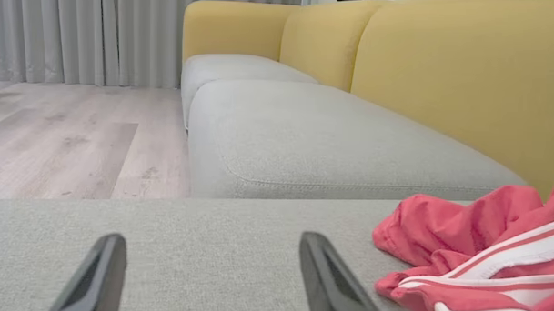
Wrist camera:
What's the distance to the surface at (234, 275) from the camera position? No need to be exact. Around 13 inches.
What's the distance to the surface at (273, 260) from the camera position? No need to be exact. Around 14 inches.
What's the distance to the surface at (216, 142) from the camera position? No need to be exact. Around 35 inches.
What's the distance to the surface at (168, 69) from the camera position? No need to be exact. Around 144 inches.
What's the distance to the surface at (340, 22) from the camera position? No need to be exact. Around 77 inches.
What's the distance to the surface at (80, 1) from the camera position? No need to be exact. Around 133 inches.
